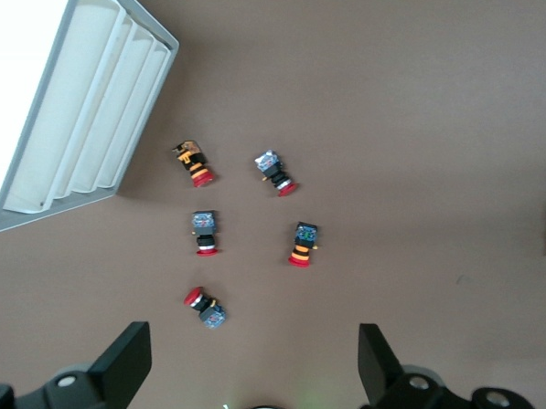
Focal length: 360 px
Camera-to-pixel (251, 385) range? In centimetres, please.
69.8
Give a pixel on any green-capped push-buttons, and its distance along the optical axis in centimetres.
not in this picture
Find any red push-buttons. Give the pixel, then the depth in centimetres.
(194, 296), 64.3 cm
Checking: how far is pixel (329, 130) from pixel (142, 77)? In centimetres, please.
30.9
